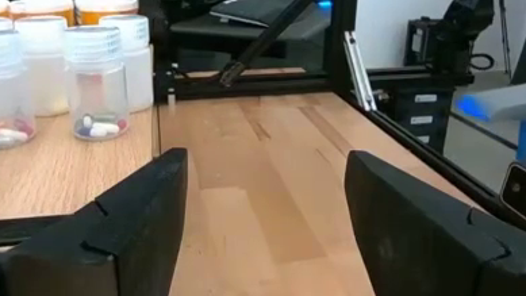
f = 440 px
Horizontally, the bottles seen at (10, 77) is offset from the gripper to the left.
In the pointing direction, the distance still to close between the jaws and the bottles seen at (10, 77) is 0.13 m.
